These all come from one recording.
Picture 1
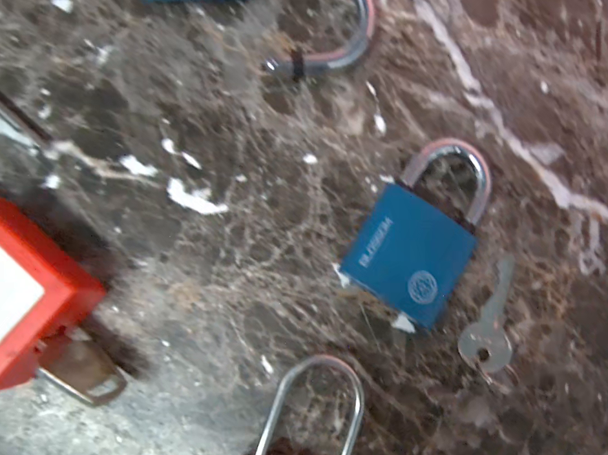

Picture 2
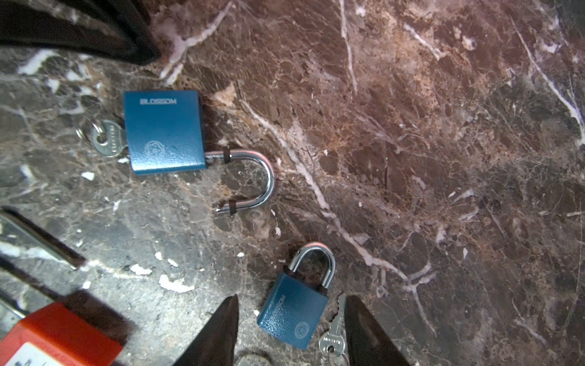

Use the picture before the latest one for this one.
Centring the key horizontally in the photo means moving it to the left.
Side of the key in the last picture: left.
